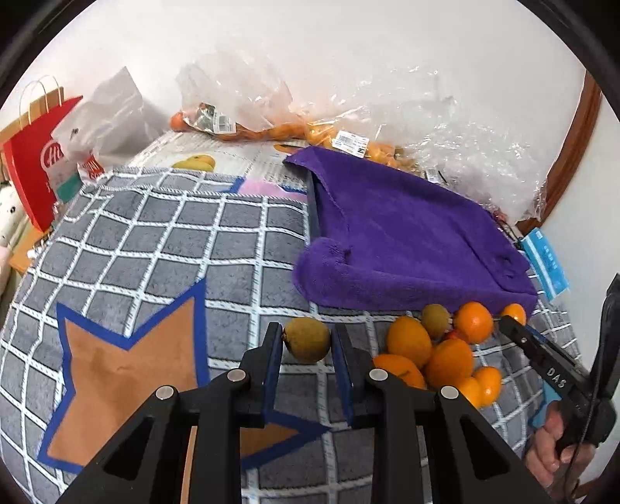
Let me know the depth of the greenish-yellow fruit seen at (307, 339). No need to be exact.
It's about 114 mm away.

For the checked blanket seen at (163, 248) and the surface at (231, 126), whose distance to the camera is larger?
The surface at (231, 126) is further.

Work out how far the surface at (194, 211) is from the camera's viewpoint. No need to be exact.
It's 204 mm away.

In this image, is the surface at (457, 304) over 400 mm away from the camera? Yes or no?
no

